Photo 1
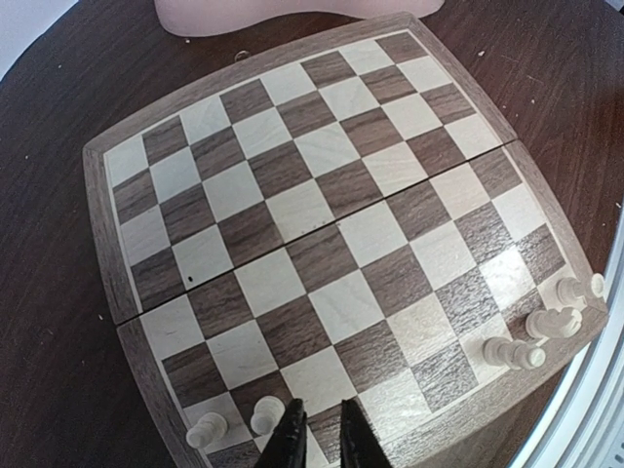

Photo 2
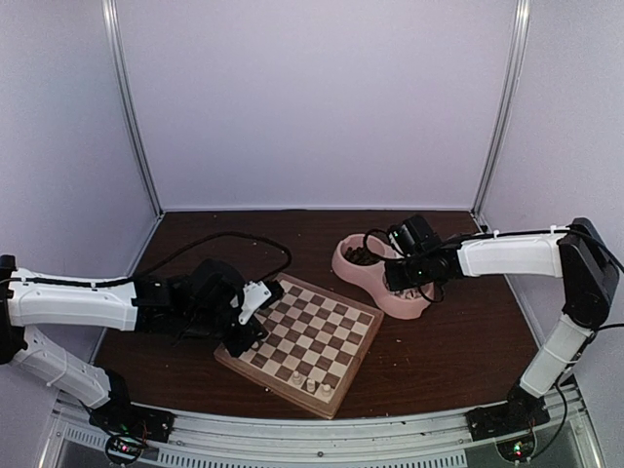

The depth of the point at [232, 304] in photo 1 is 16.8 cm.
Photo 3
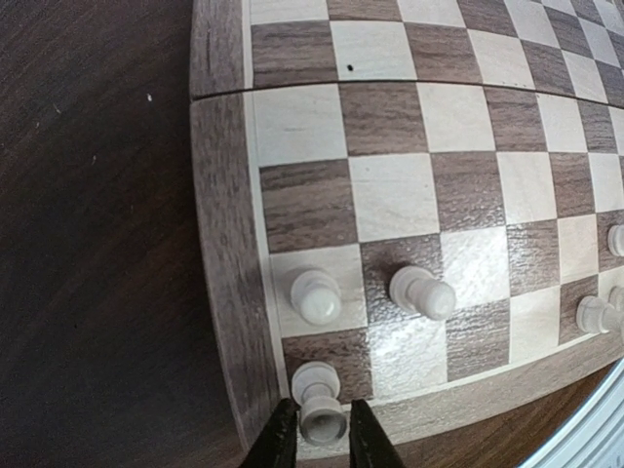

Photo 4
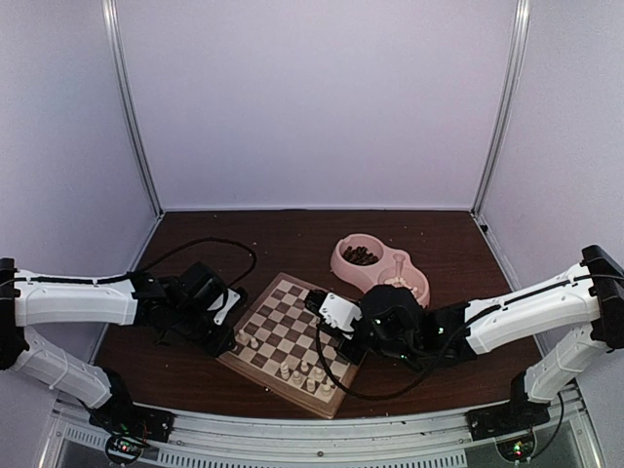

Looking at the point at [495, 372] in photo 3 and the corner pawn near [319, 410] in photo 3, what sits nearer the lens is the corner pawn near [319, 410] in photo 3.
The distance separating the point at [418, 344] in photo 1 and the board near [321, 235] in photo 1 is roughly 7.7 cm.
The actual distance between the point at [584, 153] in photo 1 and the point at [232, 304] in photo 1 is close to 30.2 cm.
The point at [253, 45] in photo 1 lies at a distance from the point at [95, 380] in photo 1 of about 29.5 cm.
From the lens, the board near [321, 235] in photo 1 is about 17.6 cm away.
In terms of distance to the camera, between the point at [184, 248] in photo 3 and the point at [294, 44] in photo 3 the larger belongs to the point at [184, 248] in photo 3.
